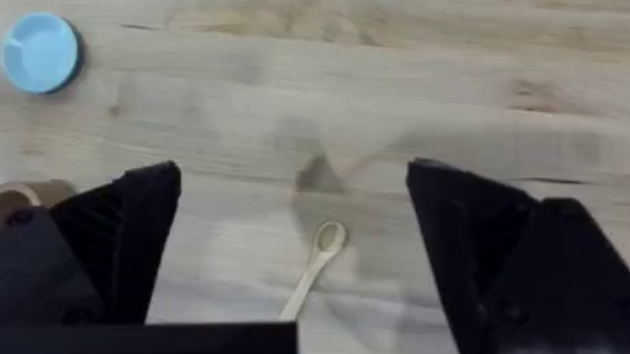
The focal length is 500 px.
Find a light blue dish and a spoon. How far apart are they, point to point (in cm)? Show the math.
Light blue dish: at (40, 45), depth ≈ 49.3 cm
Spoon: at (328, 246), depth ≈ 44.8 cm
Offset in the image plane ≈ 33.8 cm
Depth offset = 49.3 - 44.8 = 4.5 cm
Distance = √(offset in the image plane² + depth offset²) = √(33.8² + 4.5²) = 34.1 cm
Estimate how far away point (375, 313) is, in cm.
44.2
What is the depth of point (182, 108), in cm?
47.5
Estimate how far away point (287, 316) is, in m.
0.447
